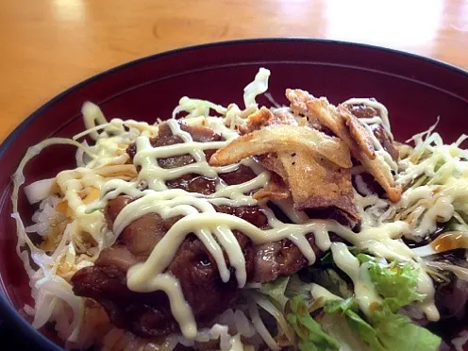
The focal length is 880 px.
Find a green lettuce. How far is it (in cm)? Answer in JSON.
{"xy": [390, 337], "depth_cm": 25.8}
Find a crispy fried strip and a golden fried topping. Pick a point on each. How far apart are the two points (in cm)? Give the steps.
Crispy fried strip: pixel (283, 145), depth ≈ 27.9 cm
Golden fried topping: pixel (346, 135), depth ≈ 28.6 cm
Gap in the image plane ≈ 2.1 cm
Depth gap = 28.6 - 27.9 = 0.7 cm
Total distance = √(gap in the image plane² + depth gap²) = √(2.1² + 0.7²) = 2.2 cm
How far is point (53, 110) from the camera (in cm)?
32.7
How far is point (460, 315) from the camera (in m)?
0.287
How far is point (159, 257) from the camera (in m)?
0.254
